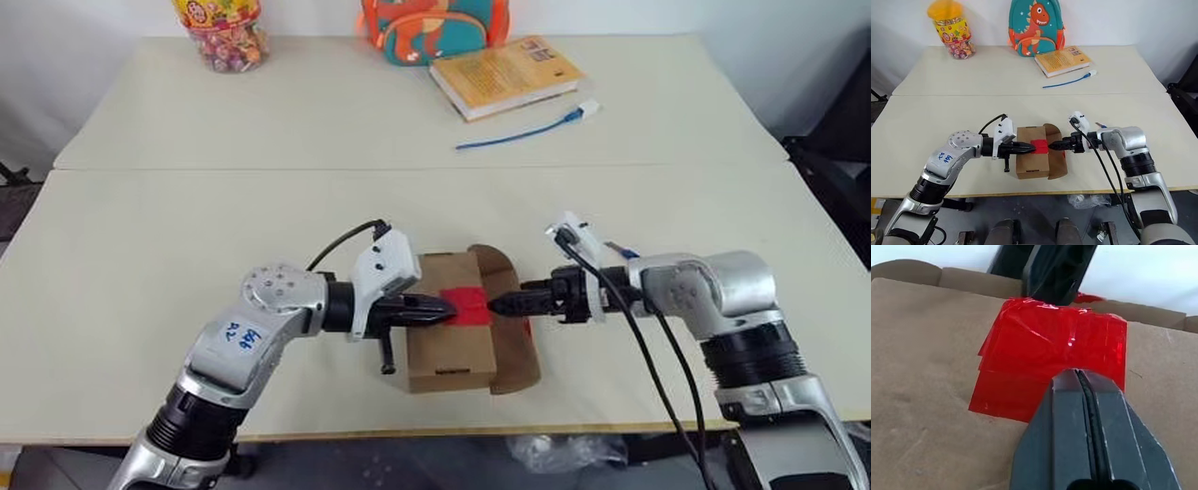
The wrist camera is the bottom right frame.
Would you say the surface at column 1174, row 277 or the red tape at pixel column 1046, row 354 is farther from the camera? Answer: The surface at column 1174, row 277
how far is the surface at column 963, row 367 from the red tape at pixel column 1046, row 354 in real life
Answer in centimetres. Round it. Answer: 3 centimetres
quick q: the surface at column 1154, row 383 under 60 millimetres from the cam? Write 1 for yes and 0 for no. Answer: 0
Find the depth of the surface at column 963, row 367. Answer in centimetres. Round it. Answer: 11 centimetres
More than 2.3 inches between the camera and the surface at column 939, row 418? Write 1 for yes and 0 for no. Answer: 1
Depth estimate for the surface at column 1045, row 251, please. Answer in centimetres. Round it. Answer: 14 centimetres
